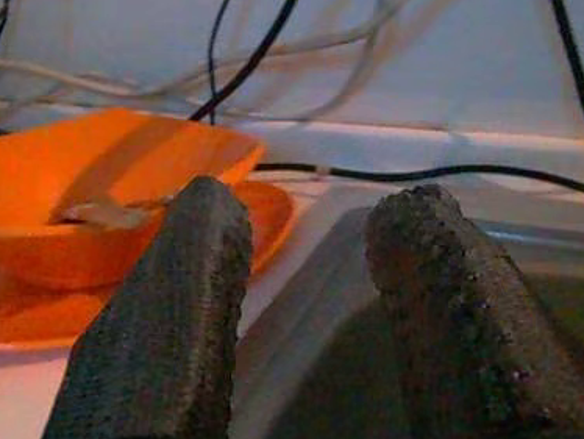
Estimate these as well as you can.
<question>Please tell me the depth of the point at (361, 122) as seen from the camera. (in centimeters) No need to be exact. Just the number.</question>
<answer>46</answer>
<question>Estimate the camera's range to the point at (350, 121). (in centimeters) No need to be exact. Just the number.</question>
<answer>46</answer>
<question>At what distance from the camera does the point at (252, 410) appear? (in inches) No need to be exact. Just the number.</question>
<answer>10</answer>
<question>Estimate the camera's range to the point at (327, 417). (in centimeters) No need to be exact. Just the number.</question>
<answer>28</answer>
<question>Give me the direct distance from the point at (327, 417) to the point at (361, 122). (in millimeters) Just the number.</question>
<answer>237</answer>
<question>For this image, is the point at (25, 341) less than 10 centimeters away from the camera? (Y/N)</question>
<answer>N.</answer>
